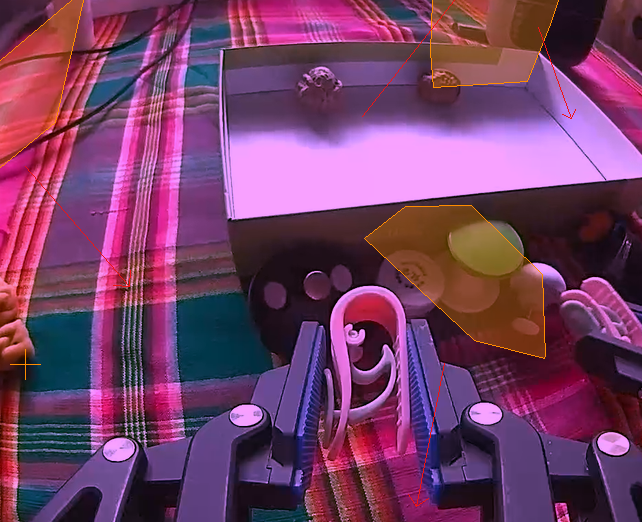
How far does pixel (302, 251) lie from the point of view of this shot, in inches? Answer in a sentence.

The estimated depth of pixel (302, 251) from the camera is 6.4 in.

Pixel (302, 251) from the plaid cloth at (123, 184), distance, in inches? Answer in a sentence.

In the real scene, pixel (302, 251) and the plaid cloth at (123, 184) are separated by 4.6 in, point to point.

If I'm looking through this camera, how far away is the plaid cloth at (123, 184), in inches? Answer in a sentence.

The estimated depth of the plaid cloth at (123, 184) from the camera is 8.2 in.

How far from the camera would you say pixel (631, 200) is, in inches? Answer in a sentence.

The estimated depth of pixel (631, 200) from the camera is 7.8 in.

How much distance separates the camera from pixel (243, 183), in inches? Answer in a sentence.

Pixel (243, 183) appears at a camera distance of 8.3 in.

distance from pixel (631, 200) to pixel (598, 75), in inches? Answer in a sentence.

Measured point to point, pixel (631, 200) and pixel (598, 75) are 9.5 in apart.

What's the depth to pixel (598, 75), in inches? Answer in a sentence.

The camera is separated from pixel (598, 75) by 13.6 in.

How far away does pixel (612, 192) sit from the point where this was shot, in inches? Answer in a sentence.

Pixel (612, 192) has a depth from the camera of 7.3 in.

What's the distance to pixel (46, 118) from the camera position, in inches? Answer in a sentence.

The picture puts pixel (46, 118) at a depth of 9.5 in.

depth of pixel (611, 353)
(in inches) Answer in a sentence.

Relative to the camera, pixel (611, 353) sits at a depth of 5.2 in.

